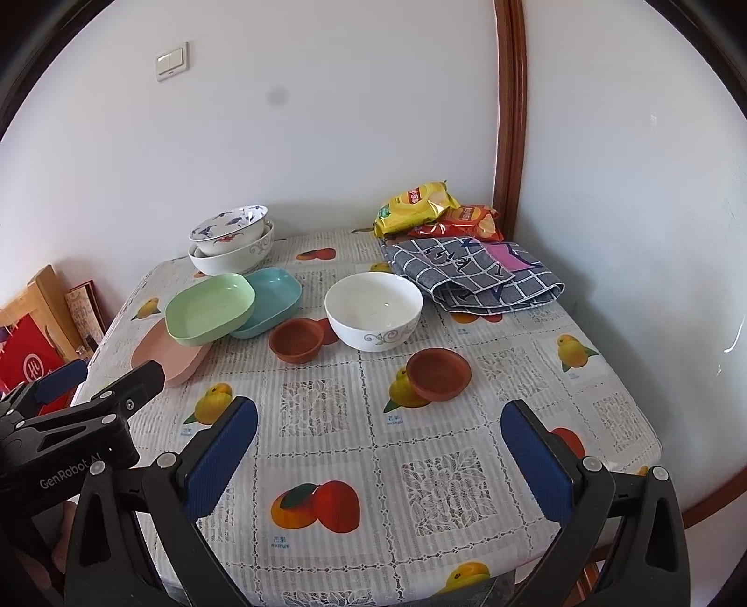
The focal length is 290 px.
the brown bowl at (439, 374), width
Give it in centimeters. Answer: 7.2 centimeters.
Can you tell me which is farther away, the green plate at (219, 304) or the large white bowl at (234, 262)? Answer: The large white bowl.
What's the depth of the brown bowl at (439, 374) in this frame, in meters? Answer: 0.322 meters.
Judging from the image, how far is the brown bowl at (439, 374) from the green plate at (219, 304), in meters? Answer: 0.345 meters.
